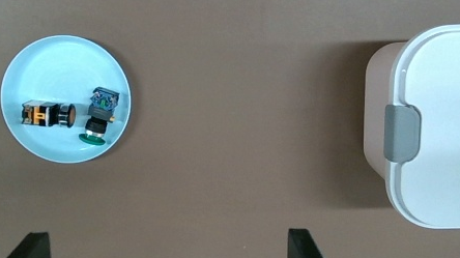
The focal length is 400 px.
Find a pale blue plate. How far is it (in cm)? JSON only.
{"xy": [54, 66], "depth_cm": 58.0}
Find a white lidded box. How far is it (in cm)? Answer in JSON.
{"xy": [453, 134], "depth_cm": 44.2}
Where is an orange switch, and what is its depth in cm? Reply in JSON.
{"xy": [47, 114], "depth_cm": 55.1}
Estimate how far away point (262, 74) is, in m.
0.59
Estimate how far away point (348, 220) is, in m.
0.62
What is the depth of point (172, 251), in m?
0.62
